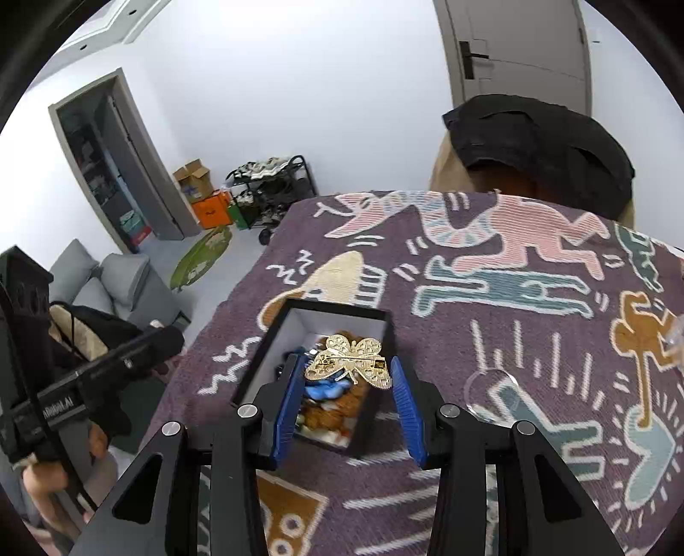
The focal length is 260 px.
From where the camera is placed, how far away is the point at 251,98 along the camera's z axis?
1377mm

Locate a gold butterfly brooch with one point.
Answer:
[350, 357]

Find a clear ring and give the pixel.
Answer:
[491, 394]

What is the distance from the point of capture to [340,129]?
4.738 ft

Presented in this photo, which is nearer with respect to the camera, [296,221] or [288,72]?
[296,221]

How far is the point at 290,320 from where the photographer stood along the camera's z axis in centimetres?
25.4

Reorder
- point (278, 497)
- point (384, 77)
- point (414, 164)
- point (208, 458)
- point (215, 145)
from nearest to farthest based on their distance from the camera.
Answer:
point (208, 458), point (278, 497), point (384, 77), point (414, 164), point (215, 145)

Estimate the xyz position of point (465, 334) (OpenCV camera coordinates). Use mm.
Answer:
(119, 40, 243)

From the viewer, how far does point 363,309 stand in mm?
221

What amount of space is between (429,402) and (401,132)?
1.652 m

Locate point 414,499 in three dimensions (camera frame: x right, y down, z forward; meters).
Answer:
(0.053, 0.159, 0.154)

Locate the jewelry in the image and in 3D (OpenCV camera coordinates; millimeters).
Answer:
(328,411), at (-13, 90, 189)

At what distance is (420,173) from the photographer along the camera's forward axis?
1.526 metres

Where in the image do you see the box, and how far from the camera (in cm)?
(264, 347), 22.4 cm

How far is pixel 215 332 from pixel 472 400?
30.0 cm

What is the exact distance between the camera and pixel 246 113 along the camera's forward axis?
4.867ft

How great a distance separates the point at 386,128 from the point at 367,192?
50.39 inches

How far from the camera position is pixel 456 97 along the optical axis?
1.059 meters

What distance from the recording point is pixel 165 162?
1.852 meters

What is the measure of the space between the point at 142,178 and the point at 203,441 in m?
2.941

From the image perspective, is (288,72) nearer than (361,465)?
No
